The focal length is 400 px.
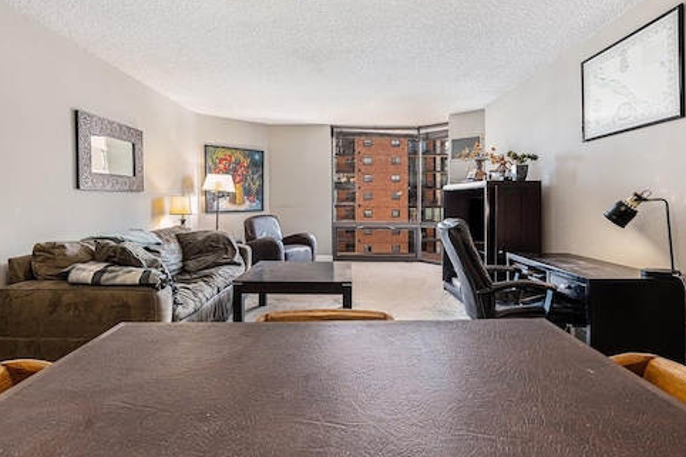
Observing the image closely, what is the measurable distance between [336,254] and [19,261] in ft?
16.4

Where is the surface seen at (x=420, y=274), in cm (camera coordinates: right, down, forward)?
(119, 69, 603)

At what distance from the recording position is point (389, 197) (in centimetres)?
718

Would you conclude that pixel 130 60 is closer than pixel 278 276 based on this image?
No

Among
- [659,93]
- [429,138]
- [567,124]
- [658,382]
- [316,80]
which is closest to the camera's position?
[658,382]

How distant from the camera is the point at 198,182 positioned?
601 cm

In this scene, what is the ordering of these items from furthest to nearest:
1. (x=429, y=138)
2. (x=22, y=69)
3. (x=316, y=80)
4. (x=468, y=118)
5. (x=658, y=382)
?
(x=429, y=138), (x=468, y=118), (x=316, y=80), (x=22, y=69), (x=658, y=382)

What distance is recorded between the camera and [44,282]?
104 inches

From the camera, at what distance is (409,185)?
718cm

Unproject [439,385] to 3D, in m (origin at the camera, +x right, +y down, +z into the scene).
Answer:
(0.18, 0.30, 0.76)

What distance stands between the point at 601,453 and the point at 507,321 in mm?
613

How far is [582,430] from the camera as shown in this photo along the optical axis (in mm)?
600

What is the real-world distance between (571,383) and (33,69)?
3.77 m

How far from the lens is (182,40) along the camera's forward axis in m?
3.19

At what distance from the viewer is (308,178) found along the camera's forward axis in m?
6.96

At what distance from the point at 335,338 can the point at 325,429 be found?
1.38ft

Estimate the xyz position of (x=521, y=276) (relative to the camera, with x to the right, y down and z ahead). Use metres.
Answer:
(1.45, 0.39, 3.18)

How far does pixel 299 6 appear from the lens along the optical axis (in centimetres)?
261

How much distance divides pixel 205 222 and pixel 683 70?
5702mm

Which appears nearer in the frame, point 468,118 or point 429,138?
point 468,118

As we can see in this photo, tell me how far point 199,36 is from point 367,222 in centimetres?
461

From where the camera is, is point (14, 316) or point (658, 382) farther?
point (14, 316)

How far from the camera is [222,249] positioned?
416 centimetres
